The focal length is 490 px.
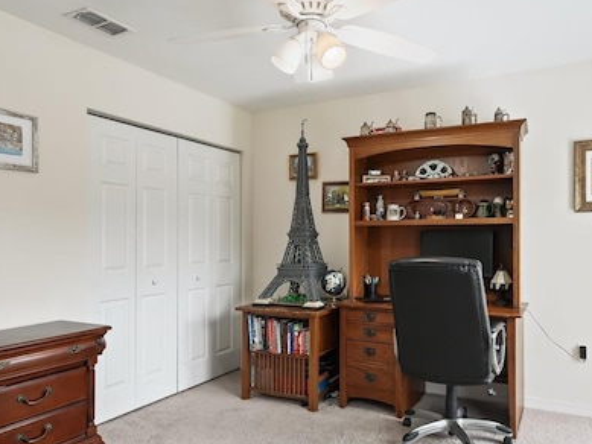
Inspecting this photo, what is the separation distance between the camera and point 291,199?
180 inches

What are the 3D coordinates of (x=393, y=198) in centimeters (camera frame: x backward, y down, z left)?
(-396, -19, -81)

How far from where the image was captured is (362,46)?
2.31 m

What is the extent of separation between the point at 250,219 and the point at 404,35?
2.44 metres

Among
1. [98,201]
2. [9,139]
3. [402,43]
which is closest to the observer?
[402,43]

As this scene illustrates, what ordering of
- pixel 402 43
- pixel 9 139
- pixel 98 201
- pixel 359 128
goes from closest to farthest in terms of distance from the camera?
pixel 402 43, pixel 9 139, pixel 98 201, pixel 359 128

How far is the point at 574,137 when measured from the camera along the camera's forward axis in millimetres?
3246

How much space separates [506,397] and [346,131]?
250 centimetres

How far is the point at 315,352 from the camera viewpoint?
3548 mm

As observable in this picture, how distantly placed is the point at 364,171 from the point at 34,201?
2291 mm

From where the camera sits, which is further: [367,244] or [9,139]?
[367,244]

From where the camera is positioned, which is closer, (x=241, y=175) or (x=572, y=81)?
(x=572, y=81)

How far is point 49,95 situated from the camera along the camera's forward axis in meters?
3.09

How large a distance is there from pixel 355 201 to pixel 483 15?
5.42 feet

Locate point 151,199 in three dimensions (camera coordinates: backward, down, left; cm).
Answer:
(-381, -17, 106)

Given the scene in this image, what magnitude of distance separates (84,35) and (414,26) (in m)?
1.99

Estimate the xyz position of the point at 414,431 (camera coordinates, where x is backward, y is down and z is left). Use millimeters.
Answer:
(-2782, 1200, -689)

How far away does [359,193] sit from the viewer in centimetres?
391

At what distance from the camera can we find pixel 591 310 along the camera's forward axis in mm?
3196

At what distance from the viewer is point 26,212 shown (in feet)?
9.73

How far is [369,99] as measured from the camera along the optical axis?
4162 millimetres

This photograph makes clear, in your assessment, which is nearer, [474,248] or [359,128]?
[474,248]

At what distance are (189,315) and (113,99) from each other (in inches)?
70.3
